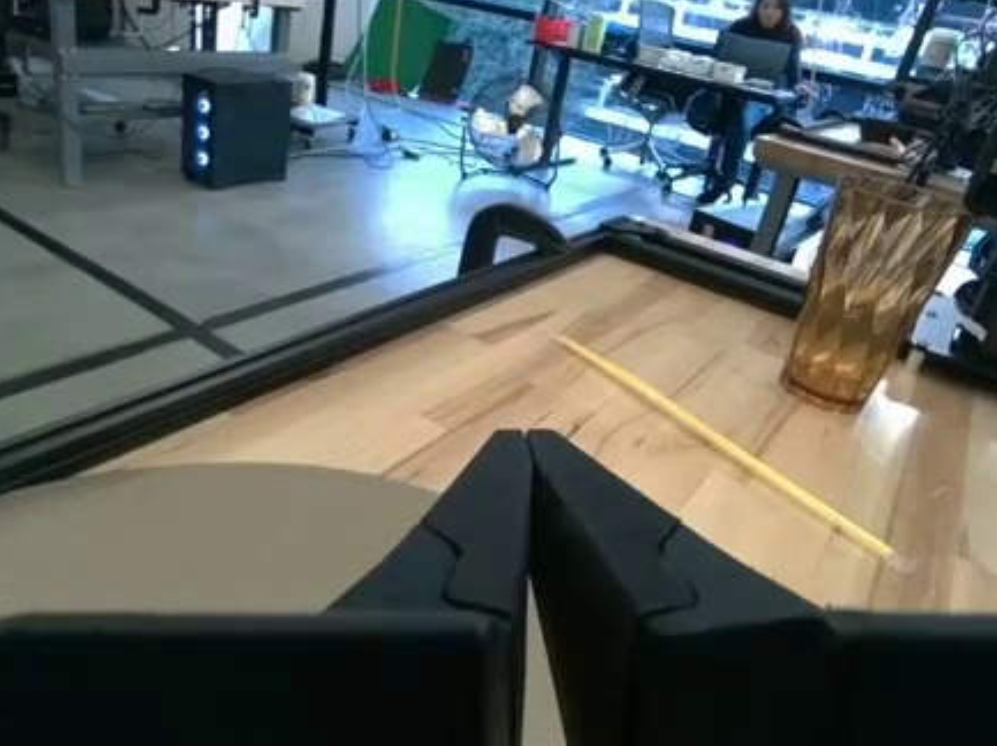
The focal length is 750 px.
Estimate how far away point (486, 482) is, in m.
0.086
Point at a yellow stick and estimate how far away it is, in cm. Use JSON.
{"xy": [606, 367], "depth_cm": 54.2}
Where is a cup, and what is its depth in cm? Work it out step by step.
Pixel: (899, 229)
Edges: (841, 410), (911, 186)
Size in the image = sqrt((911 - 841)**2 + (410 - 186)**2) = 235 px
True size ~ 16.4 cm
Depth = focal length * true size / size in the image = 750 * 16.4 / 235 = 52.3 cm
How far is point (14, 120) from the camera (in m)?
3.483
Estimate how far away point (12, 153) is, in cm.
332.7
